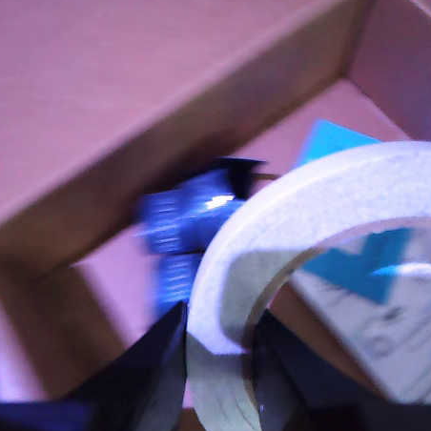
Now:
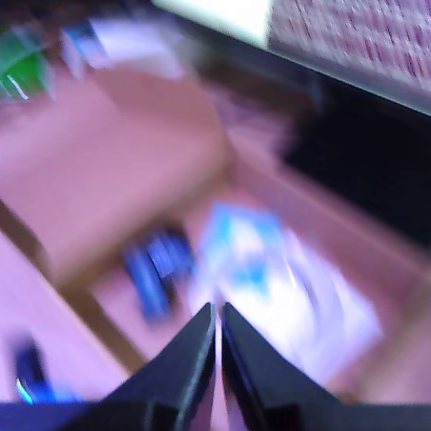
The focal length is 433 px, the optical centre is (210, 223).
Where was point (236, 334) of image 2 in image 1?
on the gripper
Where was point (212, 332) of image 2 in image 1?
on the gripper
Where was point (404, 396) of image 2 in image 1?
out of view
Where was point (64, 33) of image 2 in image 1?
out of view
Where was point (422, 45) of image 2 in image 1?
out of view
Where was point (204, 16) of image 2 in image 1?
out of view
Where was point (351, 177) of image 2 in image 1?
out of view
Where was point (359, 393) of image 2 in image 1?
out of view
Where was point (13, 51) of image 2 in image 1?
out of view
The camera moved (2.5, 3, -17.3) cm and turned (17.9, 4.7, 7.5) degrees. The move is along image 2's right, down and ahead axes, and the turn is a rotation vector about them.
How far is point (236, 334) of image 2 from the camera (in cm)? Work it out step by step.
In image 1: it moves with the camera, so can't triangulate
Depth ≈ 10.7 cm
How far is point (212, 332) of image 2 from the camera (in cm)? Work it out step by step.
In image 1: it moves with the camera, so can't triangulate
Depth ≈ 10.9 cm
